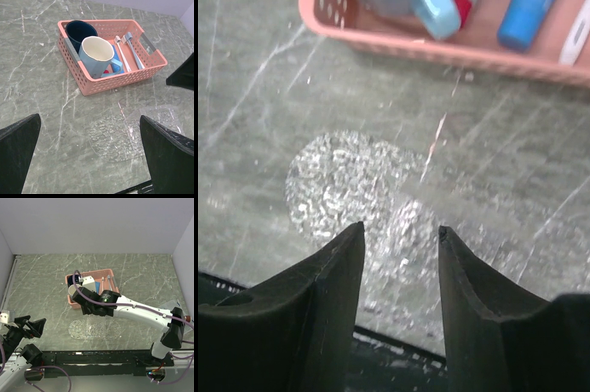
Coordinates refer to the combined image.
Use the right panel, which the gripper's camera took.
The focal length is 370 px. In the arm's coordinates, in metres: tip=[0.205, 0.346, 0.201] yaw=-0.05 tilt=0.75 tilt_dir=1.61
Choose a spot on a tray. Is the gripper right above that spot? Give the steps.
Tray: pixel (549, 41)
Where the gripper would land: (425, 180)
Offset right in the picture ≈ 0.105 m
Offset up in the picture ≈ 0.119 m
Picture right, in the arm's axes = (cos(yaw), sin(yaw)) = (cos(-0.05), sin(-0.05)) = (0.999, -0.050)
Picture up, in the arm's axes = (-sin(yaw), cos(yaw)) = (0.050, 0.999)
Move = offset right × picture right + offset up × picture up = 0.105 × (0.999, -0.050) + 0.119 × (0.050, 0.999) = (0.111, 0.114) m
Goal = tip + move = (0.205, 0.346) + (0.111, 0.114) = (0.316, 0.460) m
Distance to move = √(0.111² + 0.114²) = 0.159 m
Lined up (within 0.02 m)? 0.159 ≥ 0.02, so no
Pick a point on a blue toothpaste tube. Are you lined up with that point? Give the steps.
Blue toothpaste tube: pixel (526, 8)
Where the gripper would land: (425, 180)
Offset right in the picture ≈ 0.080 m
Offset up in the picture ≈ 0.139 m
Picture right, in the arm's axes = (cos(yaw), sin(yaw)) = (cos(-0.05), sin(-0.05)) = (0.999, -0.050)
Picture up, in the arm's axes = (-sin(yaw), cos(yaw)) = (0.050, 0.999)
Move = offset right × picture right + offset up × picture up = 0.080 × (0.999, -0.050) + 0.139 × (0.050, 0.999) = (0.087, 0.135) m
Goal = tip + move = (0.205, 0.346) + (0.087, 0.135) = (0.292, 0.481) m
Distance to move = √(0.087² + 0.135²) = 0.161 m
Lined up (within 0.02 m)? 0.161 ≥ 0.02, so no
